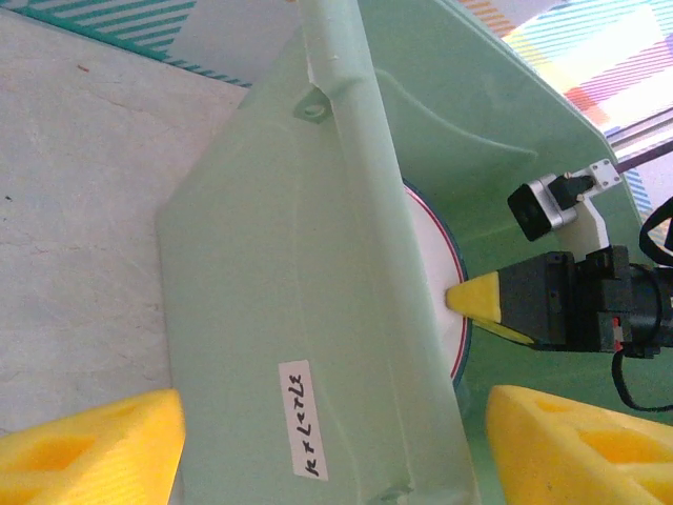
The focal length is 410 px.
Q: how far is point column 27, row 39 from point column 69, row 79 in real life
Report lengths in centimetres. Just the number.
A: 2.9
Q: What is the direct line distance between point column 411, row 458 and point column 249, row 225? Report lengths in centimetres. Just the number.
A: 10.4
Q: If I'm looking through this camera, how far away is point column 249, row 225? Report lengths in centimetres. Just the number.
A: 16.3
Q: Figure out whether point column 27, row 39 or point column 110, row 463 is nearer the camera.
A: point column 110, row 463
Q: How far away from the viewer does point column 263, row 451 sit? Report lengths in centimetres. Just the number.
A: 15.5
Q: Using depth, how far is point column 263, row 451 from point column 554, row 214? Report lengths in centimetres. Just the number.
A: 25.9
